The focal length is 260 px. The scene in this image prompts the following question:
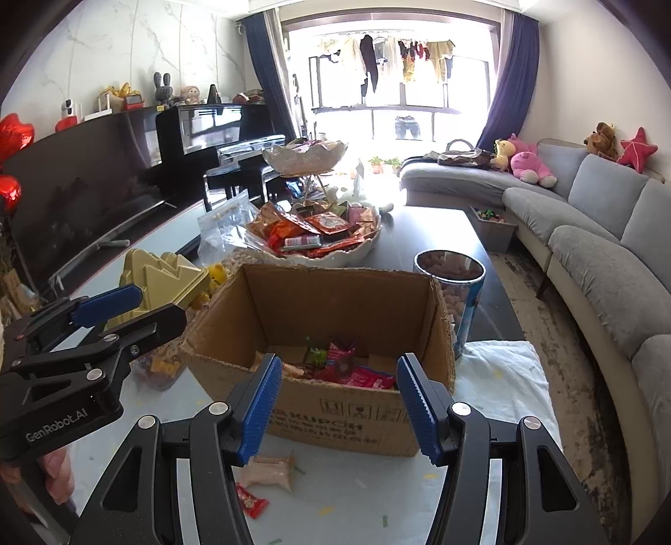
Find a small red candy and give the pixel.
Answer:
(252, 505)

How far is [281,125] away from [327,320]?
2.585m

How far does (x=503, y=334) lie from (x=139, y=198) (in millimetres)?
2040

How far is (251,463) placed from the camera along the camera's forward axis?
0.716 feet

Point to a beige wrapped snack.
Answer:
(271, 472)

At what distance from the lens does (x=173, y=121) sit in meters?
1.170

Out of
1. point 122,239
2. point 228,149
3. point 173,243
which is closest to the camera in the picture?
point 122,239

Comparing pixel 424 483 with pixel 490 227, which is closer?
pixel 424 483

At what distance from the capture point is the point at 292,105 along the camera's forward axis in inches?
83.26

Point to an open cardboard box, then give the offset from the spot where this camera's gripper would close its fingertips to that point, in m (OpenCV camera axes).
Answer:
(336, 424), offset (-0.004, 0.079, 0.070)

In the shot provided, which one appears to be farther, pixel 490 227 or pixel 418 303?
pixel 490 227

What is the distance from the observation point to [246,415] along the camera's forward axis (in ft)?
0.236

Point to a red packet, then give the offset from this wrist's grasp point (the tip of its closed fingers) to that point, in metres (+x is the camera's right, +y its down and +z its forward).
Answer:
(369,380), offset (0.035, 0.073, 0.166)

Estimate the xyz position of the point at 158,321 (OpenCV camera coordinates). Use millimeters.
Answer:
(-92, 17, 108)

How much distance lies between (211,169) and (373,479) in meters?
1.729

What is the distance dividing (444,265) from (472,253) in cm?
34.1

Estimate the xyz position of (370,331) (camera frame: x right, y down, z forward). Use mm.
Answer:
(40, 54, 323)

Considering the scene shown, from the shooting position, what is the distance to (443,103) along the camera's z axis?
2717 mm

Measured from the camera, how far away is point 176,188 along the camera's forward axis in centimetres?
145.9

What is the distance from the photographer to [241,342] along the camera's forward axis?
30.7 cm

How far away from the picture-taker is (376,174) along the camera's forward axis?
3641mm
